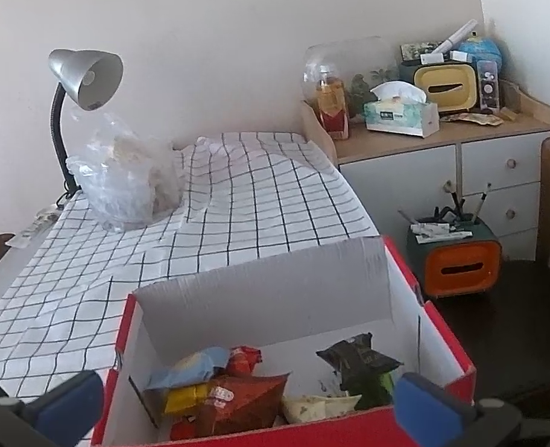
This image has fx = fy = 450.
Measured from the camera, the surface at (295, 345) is 49.7cm away.
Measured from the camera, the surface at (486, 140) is 97.4cm away.
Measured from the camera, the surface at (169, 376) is 40.5cm away.
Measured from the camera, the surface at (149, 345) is 46.9cm away.
